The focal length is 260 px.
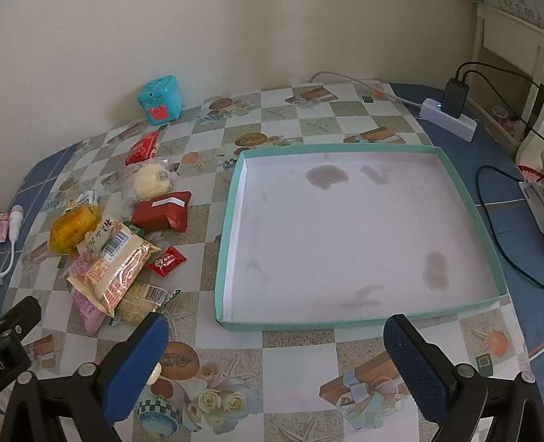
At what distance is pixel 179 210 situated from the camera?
0.317 meters

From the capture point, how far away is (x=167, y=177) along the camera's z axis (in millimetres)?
350

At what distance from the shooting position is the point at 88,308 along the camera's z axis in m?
0.229

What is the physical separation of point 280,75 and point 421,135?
0.331 metres

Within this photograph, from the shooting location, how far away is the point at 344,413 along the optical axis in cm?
16.6

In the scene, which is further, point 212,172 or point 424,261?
point 212,172

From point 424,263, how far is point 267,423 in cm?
22.2

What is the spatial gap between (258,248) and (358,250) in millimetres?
109

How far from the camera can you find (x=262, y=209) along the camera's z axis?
31.7cm

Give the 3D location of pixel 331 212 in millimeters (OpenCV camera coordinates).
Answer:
(70, -10, 301)

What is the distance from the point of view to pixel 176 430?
168 mm

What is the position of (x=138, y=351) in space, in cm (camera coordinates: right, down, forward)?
(-4.8, 4.6, 7.5)

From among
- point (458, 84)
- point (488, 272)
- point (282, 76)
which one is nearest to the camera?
point (488, 272)

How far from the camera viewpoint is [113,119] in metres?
0.558

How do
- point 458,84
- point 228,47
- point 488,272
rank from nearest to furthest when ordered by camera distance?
point 488,272 → point 458,84 → point 228,47

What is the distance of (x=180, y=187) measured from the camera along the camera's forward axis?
0.369 m

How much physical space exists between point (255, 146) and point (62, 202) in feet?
1.371

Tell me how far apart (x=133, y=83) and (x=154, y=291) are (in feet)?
1.709

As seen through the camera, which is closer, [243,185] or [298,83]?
[243,185]

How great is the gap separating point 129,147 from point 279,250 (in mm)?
420

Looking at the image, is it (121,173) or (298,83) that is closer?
(121,173)

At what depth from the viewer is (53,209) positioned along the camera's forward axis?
40.8 centimetres

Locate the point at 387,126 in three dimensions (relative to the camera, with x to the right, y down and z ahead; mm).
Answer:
(201, -169, 402)
